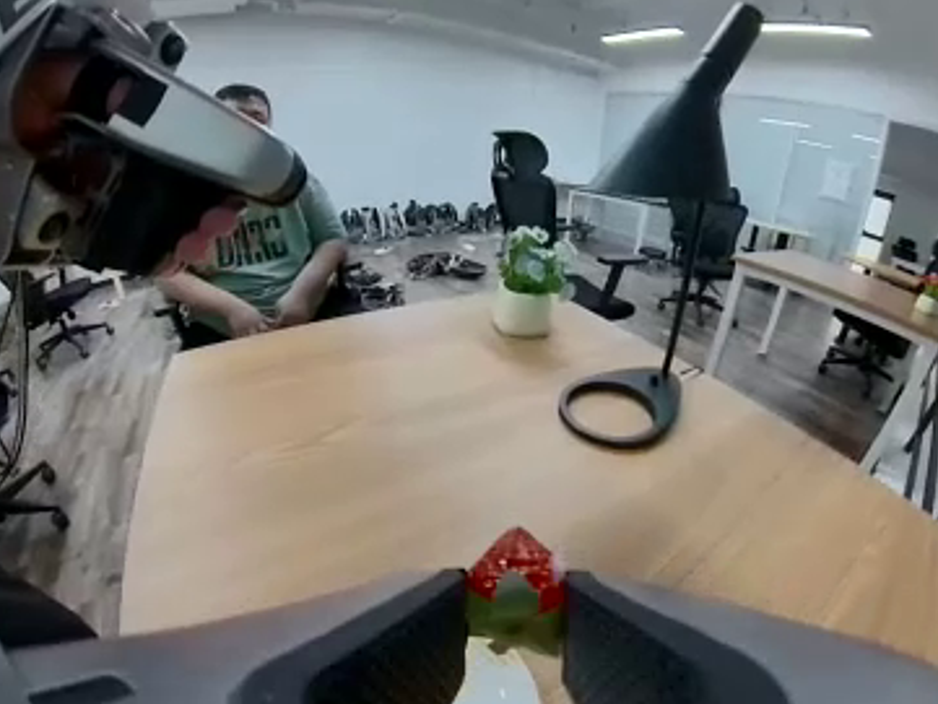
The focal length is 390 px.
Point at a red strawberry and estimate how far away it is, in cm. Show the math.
Pixel: (513, 559)
Endpoints: (510, 644), (521, 527)
Apparent span = √((521 - 510)² + (644 - 527)²) = 118 px
Actual span ≈ 3.1 cm
Distance = focal length × actual span / apparent span = 390 × 3.1 / 118 = 10.2 cm
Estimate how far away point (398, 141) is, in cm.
450.0
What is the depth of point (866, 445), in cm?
169.4
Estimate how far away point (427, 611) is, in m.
0.07
